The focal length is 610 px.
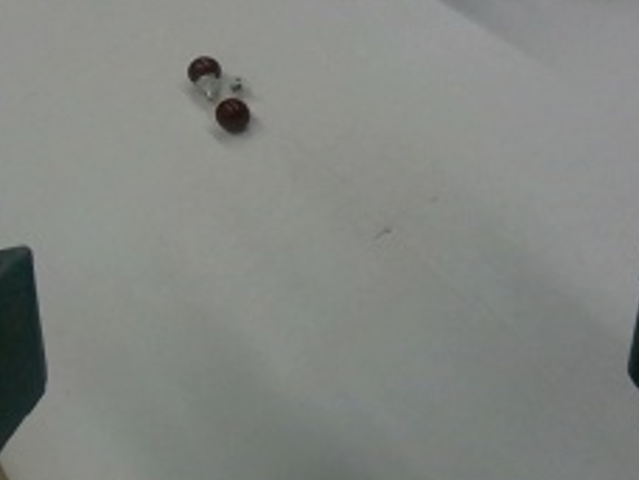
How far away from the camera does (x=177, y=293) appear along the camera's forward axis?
6.88 inches

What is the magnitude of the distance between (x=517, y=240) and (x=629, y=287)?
3.1 cm

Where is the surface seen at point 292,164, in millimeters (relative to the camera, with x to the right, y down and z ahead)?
(-9, -24, 195)

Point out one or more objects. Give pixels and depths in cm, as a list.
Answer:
- beads (211, 88): 20.6 cm

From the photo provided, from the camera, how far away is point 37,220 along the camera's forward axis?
189mm

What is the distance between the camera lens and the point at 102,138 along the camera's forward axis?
204 mm

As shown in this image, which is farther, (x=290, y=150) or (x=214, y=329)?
(x=290, y=150)

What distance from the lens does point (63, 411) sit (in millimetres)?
160

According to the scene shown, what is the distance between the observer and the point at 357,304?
0.561ft

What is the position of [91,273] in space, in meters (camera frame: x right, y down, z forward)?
(-0.069, 0.010, 0.179)

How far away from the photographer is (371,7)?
0.226 meters

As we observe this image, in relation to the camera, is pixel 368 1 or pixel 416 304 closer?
pixel 416 304

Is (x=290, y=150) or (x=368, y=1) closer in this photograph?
(x=290, y=150)

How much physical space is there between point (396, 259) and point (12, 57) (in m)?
0.166

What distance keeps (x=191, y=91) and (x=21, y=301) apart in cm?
14.4

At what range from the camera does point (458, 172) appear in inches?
7.50

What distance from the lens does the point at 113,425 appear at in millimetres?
158
